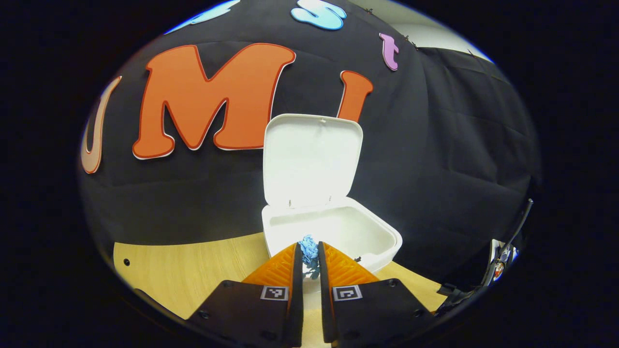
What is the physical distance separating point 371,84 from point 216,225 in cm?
74.4

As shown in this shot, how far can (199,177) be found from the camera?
1.010 feet

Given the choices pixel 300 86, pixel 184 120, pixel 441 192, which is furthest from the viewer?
pixel 441 192

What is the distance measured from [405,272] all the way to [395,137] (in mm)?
621

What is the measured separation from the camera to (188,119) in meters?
0.226

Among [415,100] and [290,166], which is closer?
[290,166]

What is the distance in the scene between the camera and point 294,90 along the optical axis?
1.037 feet

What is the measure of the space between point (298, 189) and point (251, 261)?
1.173 feet

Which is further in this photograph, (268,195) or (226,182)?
(226,182)

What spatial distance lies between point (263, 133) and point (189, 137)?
174 mm

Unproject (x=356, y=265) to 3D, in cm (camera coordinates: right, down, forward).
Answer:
(3.4, 7.2, 9.1)

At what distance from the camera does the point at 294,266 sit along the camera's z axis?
3.56 inches

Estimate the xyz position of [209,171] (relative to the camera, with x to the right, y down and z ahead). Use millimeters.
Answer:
(-240, -15, 317)

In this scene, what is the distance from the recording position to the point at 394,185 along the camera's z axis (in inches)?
23.69

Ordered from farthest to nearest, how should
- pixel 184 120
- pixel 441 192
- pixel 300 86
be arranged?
pixel 441 192 → pixel 300 86 → pixel 184 120

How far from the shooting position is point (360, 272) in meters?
0.080

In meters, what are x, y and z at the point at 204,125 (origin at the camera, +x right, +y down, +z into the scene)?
(-0.219, -0.122, 0.255)

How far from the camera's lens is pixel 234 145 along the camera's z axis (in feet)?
1.043

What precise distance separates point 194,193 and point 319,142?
337 millimetres

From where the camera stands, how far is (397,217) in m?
0.584

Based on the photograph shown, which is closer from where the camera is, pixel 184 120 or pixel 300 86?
pixel 184 120

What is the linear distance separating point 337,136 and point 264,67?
0.240 m

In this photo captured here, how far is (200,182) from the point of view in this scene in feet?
1.032
